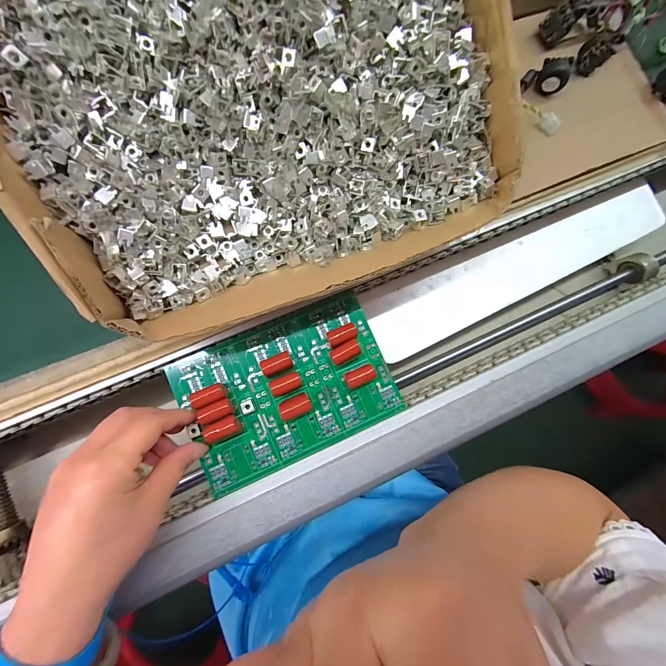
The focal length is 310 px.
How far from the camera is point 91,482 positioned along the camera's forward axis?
185mm

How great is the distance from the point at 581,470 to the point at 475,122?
1498 mm

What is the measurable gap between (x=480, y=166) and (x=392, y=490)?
38.2 cm

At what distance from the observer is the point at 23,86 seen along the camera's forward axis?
0.671 feet

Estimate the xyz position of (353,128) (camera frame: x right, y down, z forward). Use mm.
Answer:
(16, -163, 248)

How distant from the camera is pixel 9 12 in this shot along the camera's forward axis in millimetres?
208

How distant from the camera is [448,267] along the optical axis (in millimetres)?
365

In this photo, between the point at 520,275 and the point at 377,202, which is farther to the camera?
the point at 520,275

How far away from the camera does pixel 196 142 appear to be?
24.0 centimetres

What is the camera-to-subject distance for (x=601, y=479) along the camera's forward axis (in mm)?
1192

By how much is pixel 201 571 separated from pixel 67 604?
0.096 metres

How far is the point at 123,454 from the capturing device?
7.79 inches

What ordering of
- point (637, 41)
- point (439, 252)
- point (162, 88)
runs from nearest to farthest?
point (162, 88), point (439, 252), point (637, 41)

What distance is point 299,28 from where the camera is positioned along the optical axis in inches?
8.64

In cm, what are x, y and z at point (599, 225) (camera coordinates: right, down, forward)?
(33.4, -13.5, 39.1)

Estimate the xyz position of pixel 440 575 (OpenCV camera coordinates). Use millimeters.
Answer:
(30, 68, 88)

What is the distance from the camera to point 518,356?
0.308 meters

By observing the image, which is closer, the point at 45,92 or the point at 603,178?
the point at 45,92

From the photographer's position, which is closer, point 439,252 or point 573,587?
point 573,587

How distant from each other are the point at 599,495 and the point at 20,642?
39.6 cm

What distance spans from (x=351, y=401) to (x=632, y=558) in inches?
8.44

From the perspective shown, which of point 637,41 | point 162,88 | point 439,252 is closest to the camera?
point 162,88

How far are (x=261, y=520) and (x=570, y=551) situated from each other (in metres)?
0.227
